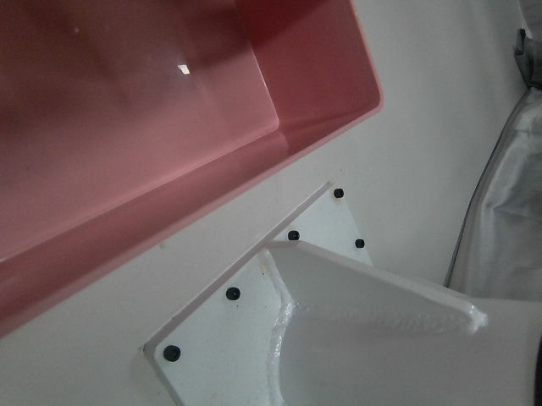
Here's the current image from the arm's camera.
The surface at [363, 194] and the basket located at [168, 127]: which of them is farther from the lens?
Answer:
the surface at [363, 194]
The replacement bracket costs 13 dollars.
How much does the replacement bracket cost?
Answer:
The replacement bracket costs 13 dollars.
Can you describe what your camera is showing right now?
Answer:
A pink, straight-sided container fills the upper left, resting on a plain pale surface. Below it is a white plate with dark bolts, joined to a raised white bracket. Some silvery-grey material hangs along the right side.
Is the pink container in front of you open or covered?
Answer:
Open, with no lid
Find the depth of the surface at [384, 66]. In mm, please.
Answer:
around 527 mm
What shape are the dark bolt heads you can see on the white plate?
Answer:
Small and round
